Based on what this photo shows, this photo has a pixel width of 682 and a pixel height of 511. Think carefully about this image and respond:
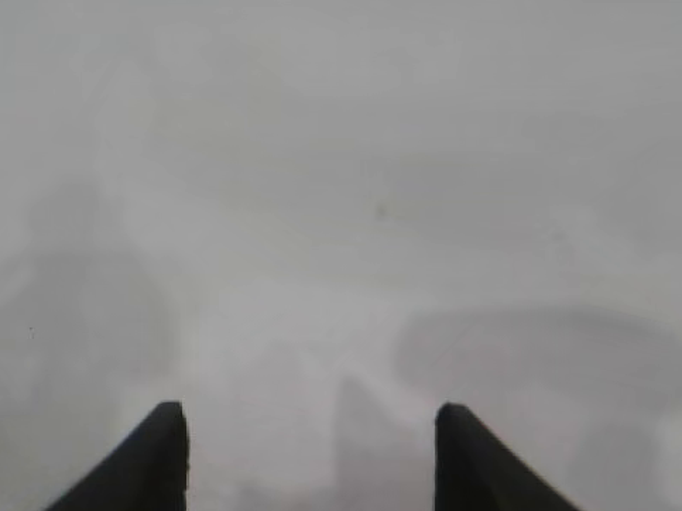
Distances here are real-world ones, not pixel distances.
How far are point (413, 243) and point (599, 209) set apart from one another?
57 millimetres

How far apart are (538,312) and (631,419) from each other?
0.039 metres

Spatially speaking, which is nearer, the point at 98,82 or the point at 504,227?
the point at 504,227

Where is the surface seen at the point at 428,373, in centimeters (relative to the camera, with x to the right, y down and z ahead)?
(2.7, 3.7, 22.6)

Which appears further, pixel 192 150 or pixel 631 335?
pixel 192 150

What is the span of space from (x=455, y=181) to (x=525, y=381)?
68 mm

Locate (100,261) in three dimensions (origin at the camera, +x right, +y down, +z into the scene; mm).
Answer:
(-90, 2, 269)

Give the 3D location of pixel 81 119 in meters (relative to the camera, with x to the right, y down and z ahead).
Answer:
(-0.104, -0.055, 0.290)

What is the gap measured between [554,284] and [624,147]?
4.8 centimetres

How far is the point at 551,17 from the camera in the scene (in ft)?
0.808

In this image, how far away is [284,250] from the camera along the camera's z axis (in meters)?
0.251

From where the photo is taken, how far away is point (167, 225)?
0.872ft

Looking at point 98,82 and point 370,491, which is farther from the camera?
point 98,82

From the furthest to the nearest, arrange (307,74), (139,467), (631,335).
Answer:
(307,74) > (631,335) > (139,467)

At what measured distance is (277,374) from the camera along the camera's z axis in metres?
0.240

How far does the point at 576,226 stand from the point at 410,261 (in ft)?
0.171

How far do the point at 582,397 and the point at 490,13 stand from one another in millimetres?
132

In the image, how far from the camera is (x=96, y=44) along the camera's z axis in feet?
0.977

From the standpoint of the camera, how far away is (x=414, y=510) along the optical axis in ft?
0.712

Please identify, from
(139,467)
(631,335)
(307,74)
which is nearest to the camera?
(139,467)

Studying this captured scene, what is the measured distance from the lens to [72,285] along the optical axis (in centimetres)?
27.0

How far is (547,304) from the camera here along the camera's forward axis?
0.730ft

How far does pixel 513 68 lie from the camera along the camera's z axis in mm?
245
